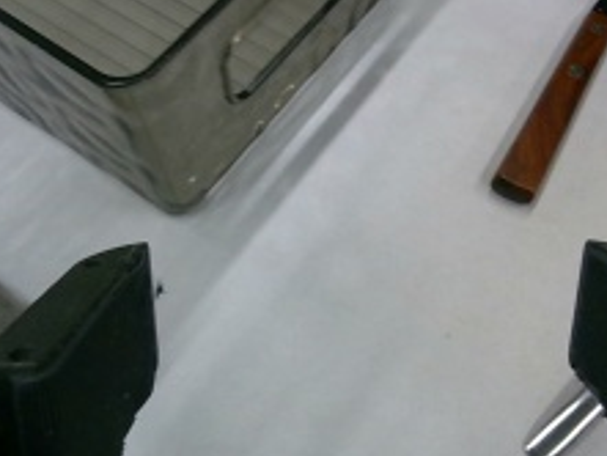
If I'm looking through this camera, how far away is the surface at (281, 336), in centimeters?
Roughly 20.0 centimeters

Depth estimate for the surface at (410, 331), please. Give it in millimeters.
Roughly 200 millimeters

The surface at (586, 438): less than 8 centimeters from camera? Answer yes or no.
No

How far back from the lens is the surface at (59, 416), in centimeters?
Roughly 6.8 centimeters

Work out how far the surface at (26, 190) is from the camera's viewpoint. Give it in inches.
Roughly 8.9 inches

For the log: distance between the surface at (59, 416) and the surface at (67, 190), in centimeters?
Roughly 17.3 centimeters

